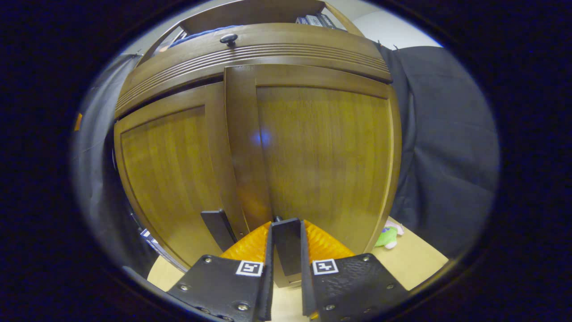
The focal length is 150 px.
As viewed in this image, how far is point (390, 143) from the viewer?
197mm

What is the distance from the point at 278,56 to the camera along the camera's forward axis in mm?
140

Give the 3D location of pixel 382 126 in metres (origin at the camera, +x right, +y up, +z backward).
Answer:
(0.155, 0.069, -0.186)

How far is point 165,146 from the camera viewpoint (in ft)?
0.453

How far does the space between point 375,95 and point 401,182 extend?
0.856m

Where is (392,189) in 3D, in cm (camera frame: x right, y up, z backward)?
(20.5, -5.5, -22.0)

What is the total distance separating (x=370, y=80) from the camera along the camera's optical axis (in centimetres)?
16.1

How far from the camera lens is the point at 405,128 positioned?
0.618 m

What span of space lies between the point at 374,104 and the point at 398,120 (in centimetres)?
6.9

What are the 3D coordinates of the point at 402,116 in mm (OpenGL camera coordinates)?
(692, 319, -598)

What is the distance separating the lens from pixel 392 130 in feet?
0.621

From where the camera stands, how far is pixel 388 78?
163mm

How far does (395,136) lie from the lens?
193 mm

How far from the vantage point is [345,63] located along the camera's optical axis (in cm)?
15.1
